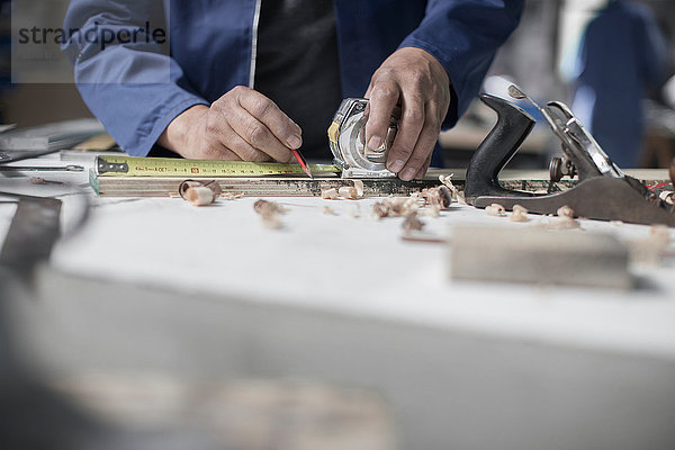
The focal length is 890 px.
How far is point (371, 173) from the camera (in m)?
0.917
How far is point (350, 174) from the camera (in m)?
0.911
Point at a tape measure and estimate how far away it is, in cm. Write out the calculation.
Pixel: (199, 168)
Edges: (96, 165), (341, 170)
Size in pixels = √((341 - 96)² + (170 - 165)²) = 245 px
Real size ≈ 24.0 cm
Distance from the camera = focal length · real size / size in pixels = 890 · 24.0 / 245 = 87.2 cm
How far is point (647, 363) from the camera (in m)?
0.548
